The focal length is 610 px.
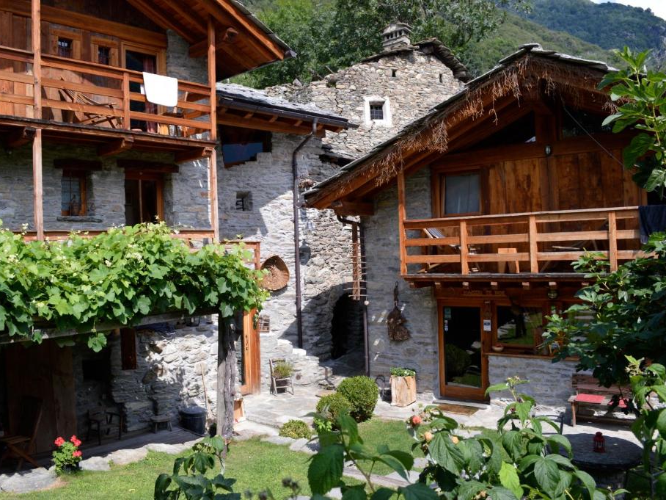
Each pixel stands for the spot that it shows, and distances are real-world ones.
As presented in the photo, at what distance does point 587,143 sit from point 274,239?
7.71 metres

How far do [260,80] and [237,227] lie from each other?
55.2ft

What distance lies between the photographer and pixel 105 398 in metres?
11.4

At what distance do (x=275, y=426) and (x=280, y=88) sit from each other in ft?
44.6

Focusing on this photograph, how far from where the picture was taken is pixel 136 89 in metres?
12.2

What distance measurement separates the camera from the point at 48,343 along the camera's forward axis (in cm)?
1015

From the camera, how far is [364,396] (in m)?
11.4

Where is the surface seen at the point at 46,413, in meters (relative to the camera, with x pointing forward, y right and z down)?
(10.10, -4.82, 2.76)

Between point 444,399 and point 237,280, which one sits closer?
point 237,280

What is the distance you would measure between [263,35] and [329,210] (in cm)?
591

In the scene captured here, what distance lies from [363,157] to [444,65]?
1337 cm

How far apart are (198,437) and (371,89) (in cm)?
1496

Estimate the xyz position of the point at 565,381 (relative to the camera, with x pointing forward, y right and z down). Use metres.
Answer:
(11.33, 4.31, 2.43)

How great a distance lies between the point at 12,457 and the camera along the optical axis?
9556mm

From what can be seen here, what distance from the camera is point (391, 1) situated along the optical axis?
29.9 m

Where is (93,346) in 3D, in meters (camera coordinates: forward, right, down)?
(7.90, -3.15, 1.27)

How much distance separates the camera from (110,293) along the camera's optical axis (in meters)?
7.78

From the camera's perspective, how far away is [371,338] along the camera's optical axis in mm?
13594

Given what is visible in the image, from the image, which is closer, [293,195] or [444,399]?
[444,399]

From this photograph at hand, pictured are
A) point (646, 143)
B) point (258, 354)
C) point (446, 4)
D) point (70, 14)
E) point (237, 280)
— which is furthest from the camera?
point (446, 4)

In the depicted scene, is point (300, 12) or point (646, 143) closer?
point (646, 143)

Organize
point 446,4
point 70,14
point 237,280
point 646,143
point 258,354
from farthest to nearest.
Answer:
1. point 446,4
2. point 258,354
3. point 70,14
4. point 237,280
5. point 646,143

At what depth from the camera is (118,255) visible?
8022 millimetres
